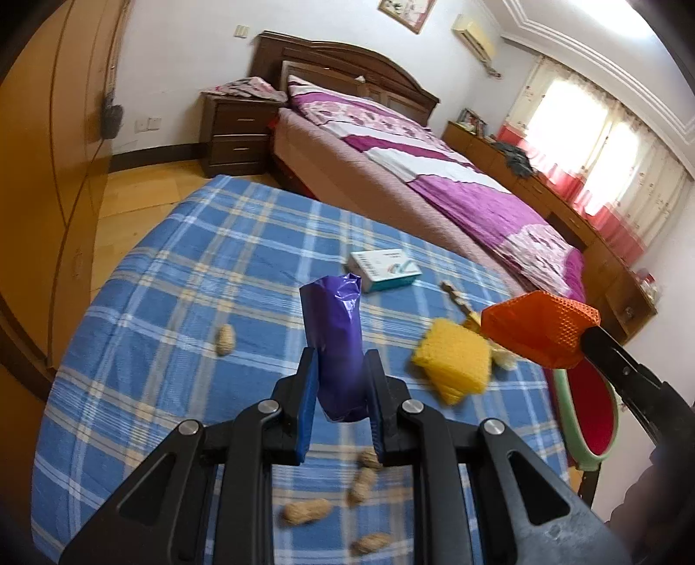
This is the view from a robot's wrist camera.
Input: Range to the blue plaid cloth at pixel x=182, y=269 in cm?
Output: 23.0 cm.
Input: Checking: how far is the purple plastic roll at pixel x=336, y=343 from my camera right now in cm?
Output: 11.7 cm.
Input: Give me the depth of the point at x=372, y=122. I need it in cm.
Output: 159.7 cm.
Input: Along the viewing direction, how far away is the point at x=333, y=199 in cm?
Output: 118.2 cm.
Input: How far is the small white box at pixel x=384, y=269 from me, looking through this camera in cm?
Output: 31.4 cm.
Input: Could you figure out which of the point at x=488, y=94 and the point at x=527, y=214 is farther away?
Output: The point at x=488, y=94.
Input: Along the viewing direction, how far away is the point at x=221, y=409 in cm?
Output: 16.3 cm.
